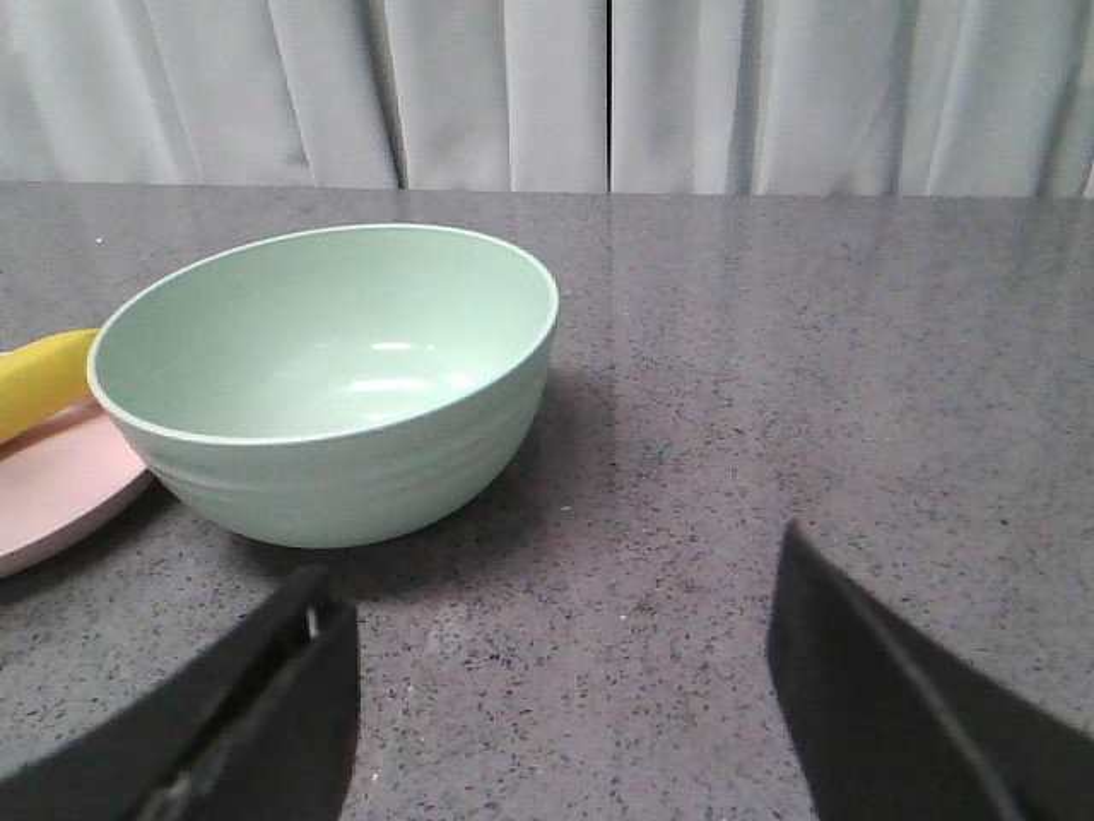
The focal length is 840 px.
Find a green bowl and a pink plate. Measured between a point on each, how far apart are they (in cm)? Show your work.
Green bowl: at (329, 385), depth ≈ 46.1 cm
Pink plate: at (70, 474), depth ≈ 43.7 cm
Difference across the image ≈ 13.4 cm
Depth difference = 46.1 − 43.7 = 2.4 cm
Distance = √(difference across the image² + depth difference²) = √(13.4² + 2.4²) = 13.6 cm
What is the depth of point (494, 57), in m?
0.727
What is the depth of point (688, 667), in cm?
32.1
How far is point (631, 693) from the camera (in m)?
0.313
